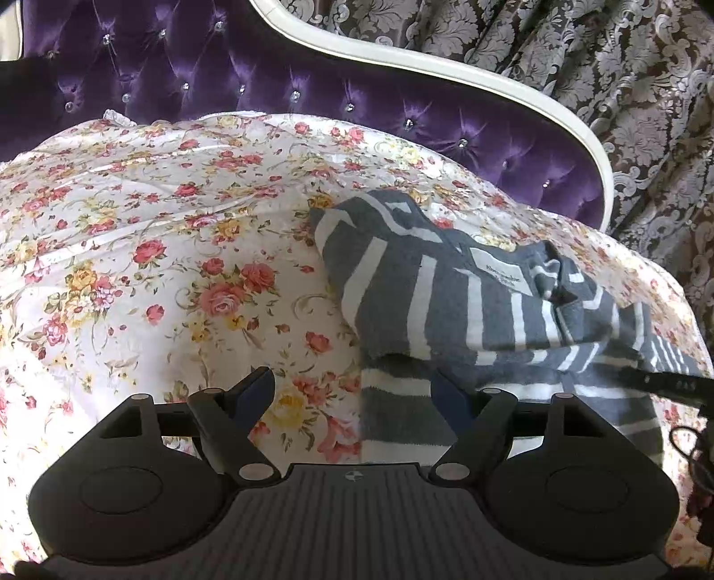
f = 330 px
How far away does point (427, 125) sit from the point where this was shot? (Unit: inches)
19.1 inches
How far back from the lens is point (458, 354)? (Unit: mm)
198 millimeters
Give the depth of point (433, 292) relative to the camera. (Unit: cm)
23.8 centimeters
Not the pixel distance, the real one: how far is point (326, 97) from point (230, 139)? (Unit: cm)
19.5 centimeters
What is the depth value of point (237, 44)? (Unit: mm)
404 millimeters
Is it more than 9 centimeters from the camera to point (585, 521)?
No
